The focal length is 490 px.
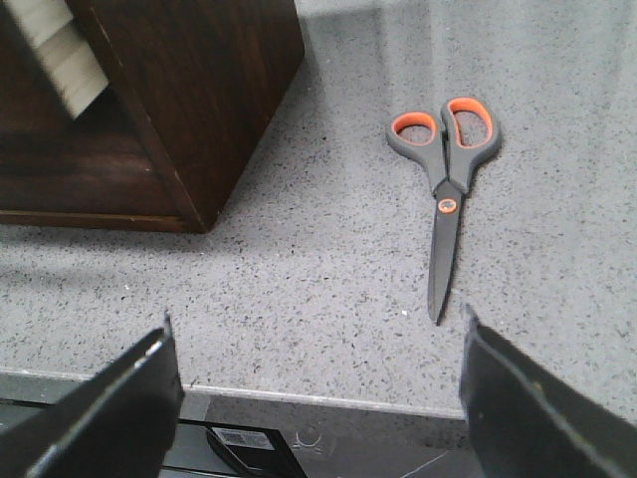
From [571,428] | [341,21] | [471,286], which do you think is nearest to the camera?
[571,428]

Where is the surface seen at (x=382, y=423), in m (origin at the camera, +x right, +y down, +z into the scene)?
(0.029, 0.094, 0.237)

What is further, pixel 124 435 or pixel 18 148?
pixel 18 148

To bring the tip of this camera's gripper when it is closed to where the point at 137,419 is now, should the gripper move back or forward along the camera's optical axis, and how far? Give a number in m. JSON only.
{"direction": "back", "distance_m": 0.024}

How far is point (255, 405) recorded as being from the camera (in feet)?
0.829

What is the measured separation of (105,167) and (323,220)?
0.473 ft

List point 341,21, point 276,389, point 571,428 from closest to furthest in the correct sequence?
1. point 571,428
2. point 276,389
3. point 341,21

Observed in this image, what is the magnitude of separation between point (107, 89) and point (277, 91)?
0.193 metres

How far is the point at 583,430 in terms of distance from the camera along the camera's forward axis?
0.227 ft

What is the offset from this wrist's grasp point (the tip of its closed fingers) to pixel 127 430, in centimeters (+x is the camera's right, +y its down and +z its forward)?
(-3.6, 0.5, -2.8)

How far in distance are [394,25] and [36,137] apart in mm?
366

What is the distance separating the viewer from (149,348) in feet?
0.333

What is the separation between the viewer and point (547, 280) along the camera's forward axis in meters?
0.259

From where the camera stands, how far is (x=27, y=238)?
0.376m

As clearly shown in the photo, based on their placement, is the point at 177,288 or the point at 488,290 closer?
the point at 488,290

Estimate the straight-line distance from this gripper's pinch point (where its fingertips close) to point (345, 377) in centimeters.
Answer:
13.3

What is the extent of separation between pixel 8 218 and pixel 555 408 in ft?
1.379

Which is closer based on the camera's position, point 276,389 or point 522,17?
point 276,389

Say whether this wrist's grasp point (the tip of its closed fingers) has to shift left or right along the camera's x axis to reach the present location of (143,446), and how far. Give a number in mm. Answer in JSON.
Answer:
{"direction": "left", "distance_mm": 35}

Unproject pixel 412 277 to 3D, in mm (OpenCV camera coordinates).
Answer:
(52, 28, 279)

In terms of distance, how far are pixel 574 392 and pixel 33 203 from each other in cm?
38.4

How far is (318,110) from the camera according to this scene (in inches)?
16.77

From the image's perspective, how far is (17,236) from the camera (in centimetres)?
38.1

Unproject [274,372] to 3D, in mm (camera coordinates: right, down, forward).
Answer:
(-25, 75, 252)

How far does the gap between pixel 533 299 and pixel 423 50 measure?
11.64 inches

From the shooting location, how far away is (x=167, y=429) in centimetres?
10.7

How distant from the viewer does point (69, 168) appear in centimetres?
32.1
